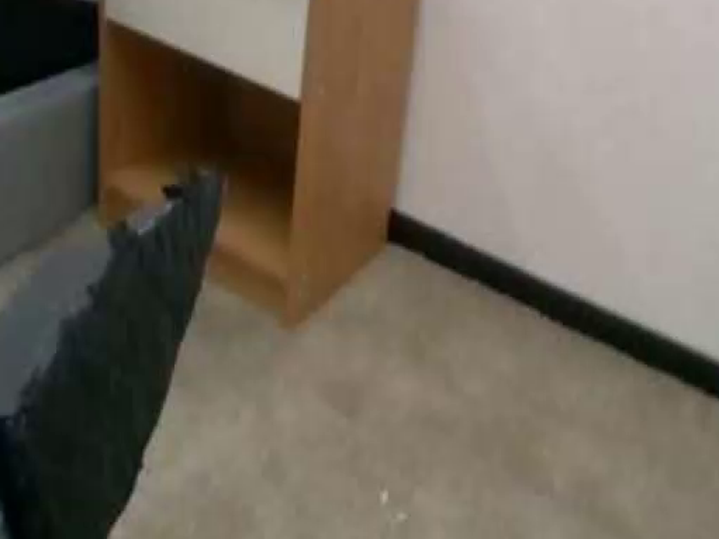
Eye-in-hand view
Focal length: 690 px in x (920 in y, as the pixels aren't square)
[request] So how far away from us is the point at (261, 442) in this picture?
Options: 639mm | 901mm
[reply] 901mm
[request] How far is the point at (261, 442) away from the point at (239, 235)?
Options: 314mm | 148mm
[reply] 314mm
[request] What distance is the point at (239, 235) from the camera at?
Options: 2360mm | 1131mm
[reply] 1131mm
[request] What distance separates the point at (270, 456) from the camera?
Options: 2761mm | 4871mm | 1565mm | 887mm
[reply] 887mm
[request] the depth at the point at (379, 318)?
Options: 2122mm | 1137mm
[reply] 1137mm
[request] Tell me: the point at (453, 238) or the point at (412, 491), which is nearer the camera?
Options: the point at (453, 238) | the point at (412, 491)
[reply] the point at (412, 491)
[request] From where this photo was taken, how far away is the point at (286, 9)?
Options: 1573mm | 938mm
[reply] 938mm
